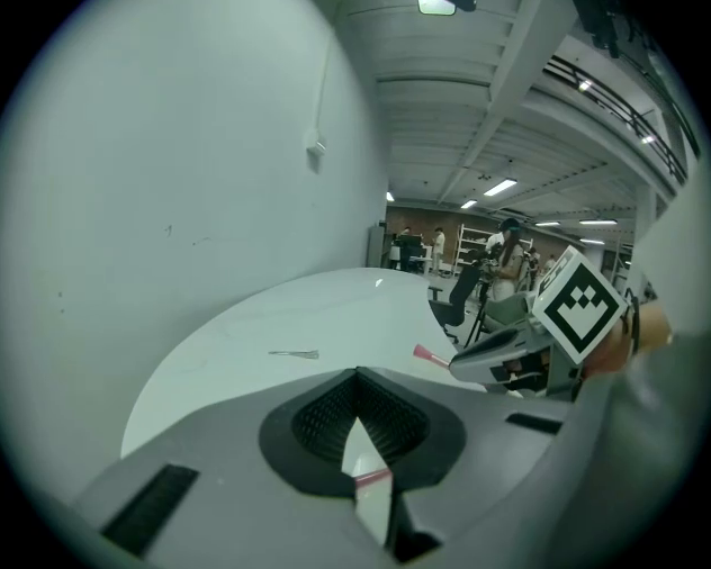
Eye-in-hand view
What's the as-the-crow-flies distance from the spot at <285, 270> to the spot at <340, 240>? (in centimetres) Number only.
52
Figure out the depth difference between the spot at <424, 200> and the closer spot at <408, 431>
(in centimetres) Number only.
420
Find the difference in distance from the camera, the spot at <417, 268> versus the spot at <340, 240>. (in centimetres) Number only.
328
Can you see whether the spot at <335, 156> or the spot at <431, 160> is farther from the camera?
spot at <431, 160>
I'd like the distance from the camera to the spot at <285, 270>. (in centimetres) Number only.
63
How far is the spot at <424, 200> away from the spot at <408, 431>? (in centimetres) Number only.
520
What's the distance between the spot at <335, 156> and the spot at <417, 268>? (in centimetres) Number only.
398
